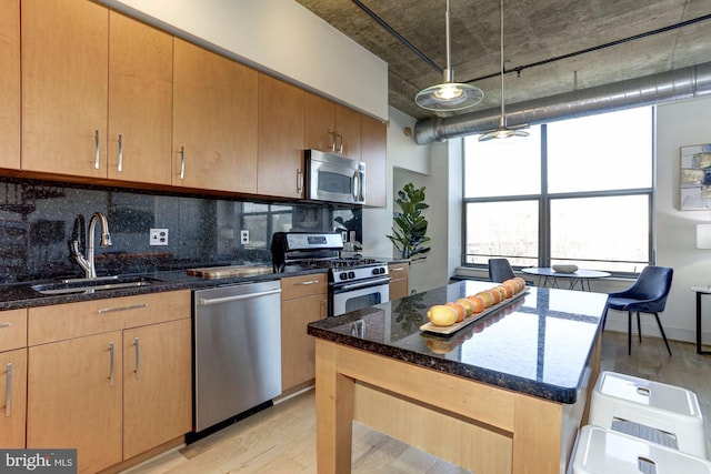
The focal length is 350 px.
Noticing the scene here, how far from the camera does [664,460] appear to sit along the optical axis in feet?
3.03

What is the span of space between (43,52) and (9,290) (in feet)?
3.59

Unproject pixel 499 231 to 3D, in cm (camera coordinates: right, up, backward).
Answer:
(224, 9, -545)

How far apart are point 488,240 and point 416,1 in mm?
3824

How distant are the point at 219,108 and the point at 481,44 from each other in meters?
2.44

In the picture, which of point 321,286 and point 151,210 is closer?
point 151,210

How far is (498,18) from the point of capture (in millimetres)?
2816

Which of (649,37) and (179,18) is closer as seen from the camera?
(179,18)

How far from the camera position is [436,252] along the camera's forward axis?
553 cm

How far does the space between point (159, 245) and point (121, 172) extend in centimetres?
63

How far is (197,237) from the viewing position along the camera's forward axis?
8.36 feet

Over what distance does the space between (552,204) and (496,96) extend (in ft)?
5.85

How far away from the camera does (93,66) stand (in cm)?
174

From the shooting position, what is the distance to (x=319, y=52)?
2857mm

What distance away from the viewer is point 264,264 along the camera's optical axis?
9.64 ft

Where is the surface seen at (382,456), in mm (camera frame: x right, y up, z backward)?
(148, -1199, -1912)

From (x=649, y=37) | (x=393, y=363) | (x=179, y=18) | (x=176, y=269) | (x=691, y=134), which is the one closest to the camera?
(x=393, y=363)

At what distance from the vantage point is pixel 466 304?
1211 millimetres

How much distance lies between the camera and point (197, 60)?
2148mm

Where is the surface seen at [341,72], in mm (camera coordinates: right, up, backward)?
(-122, 1444, -3080)

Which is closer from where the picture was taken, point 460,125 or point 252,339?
point 252,339

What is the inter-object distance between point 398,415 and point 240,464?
3.82ft

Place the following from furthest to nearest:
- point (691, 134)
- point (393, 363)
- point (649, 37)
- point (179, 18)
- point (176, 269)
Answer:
point (691, 134), point (649, 37), point (176, 269), point (179, 18), point (393, 363)
